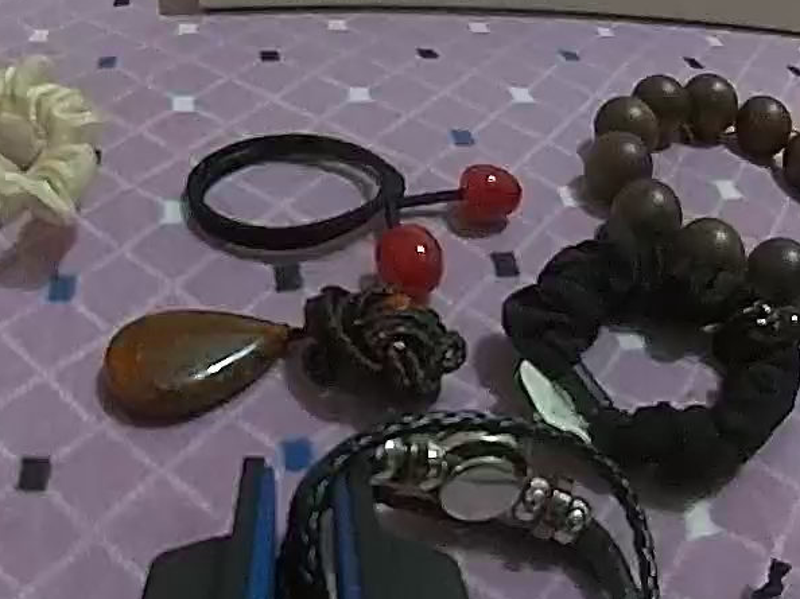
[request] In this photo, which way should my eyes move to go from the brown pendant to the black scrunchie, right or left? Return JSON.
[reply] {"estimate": "right"}
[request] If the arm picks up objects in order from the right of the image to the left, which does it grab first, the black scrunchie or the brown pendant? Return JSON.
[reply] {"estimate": "the black scrunchie"}
